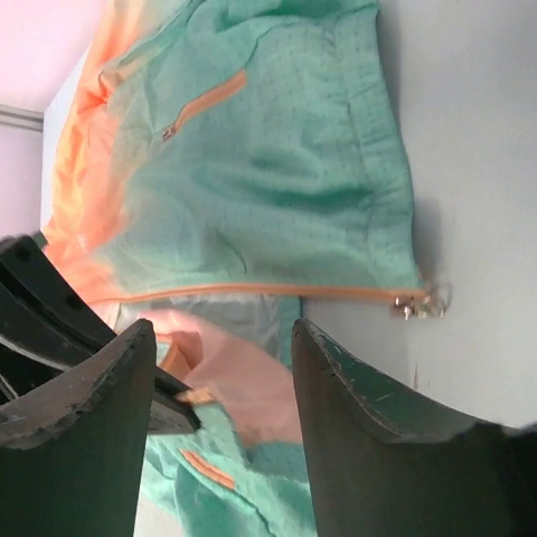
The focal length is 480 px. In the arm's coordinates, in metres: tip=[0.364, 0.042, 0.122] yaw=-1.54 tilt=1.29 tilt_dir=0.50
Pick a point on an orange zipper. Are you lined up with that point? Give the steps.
Orange zipper: pixel (225, 90)
Spot straight below the gripper: (449, 327)
Gap right in the image ≈ -0.141 m
Gap up in the image ≈ 0.169 m
Image right, in the arm's axes = (cos(yaw), sin(yaw)) = (cos(-1.54), sin(-1.54)) = (0.031, -1.000)
Image up, in the arm's axes = (-sin(yaw), cos(yaw)) = (1.000, 0.031)
Move = gap right * image right + gap up * image up = -0.141 * (0.031, -1.000) + 0.169 * (1.000, 0.031) = (0.165, 0.146) m
Target = tip + move = (0.364, 0.042) + (0.165, 0.146) = (0.529, 0.188) m
Length of the move = sqrt(0.165^2 + 0.146^2) = 0.220 m
Lined up (within 0.02 m)? 0.220 >= 0.02, so no
